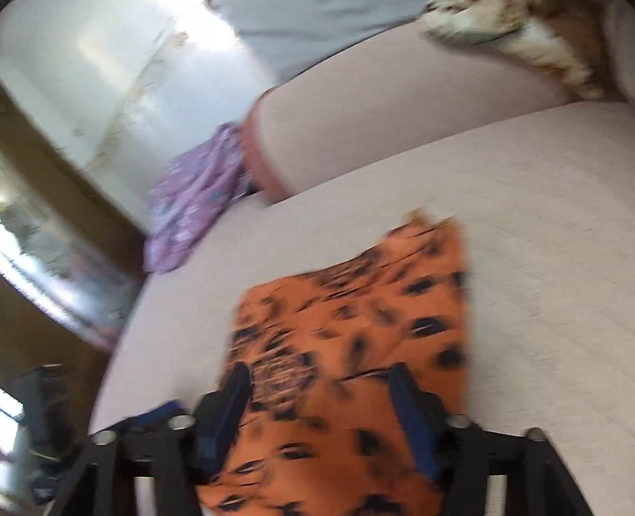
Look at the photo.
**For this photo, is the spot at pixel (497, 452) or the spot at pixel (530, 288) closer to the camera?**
Checking the spot at pixel (497, 452) against the spot at pixel (530, 288), the one with less depth is the spot at pixel (497, 452).

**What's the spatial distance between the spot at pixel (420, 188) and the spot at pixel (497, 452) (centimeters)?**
The distance of the spot at pixel (420, 188) from the spot at pixel (497, 452) is about 33.9 centimetres.

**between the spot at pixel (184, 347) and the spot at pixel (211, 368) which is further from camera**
Out of the spot at pixel (184, 347) and the spot at pixel (211, 368), the one further from the camera is the spot at pixel (184, 347).

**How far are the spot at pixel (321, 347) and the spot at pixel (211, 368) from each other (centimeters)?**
The spot at pixel (321, 347) and the spot at pixel (211, 368) are 18.9 centimetres apart.

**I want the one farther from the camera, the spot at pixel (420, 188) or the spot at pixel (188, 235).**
Between the spot at pixel (420, 188) and the spot at pixel (188, 235), the object deeper in the scene is the spot at pixel (188, 235).

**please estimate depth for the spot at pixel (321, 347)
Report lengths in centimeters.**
From where the picture was taken, the spot at pixel (321, 347) is about 20.0 centimetres away.

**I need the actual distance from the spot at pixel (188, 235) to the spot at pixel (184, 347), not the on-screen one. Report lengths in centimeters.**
In the real scene, the spot at pixel (188, 235) and the spot at pixel (184, 347) are separated by 39.4 centimetres, point to point.

